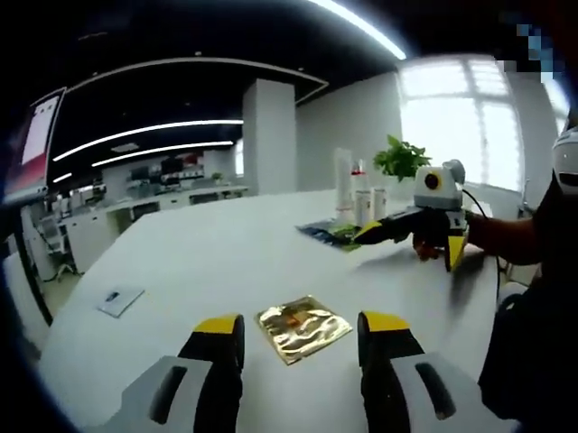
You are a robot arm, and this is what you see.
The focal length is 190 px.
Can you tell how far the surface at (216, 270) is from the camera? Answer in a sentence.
I'd say 0.8 ft.
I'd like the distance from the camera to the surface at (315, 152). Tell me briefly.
11.9 ft or so.
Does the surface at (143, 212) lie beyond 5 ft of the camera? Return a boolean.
true
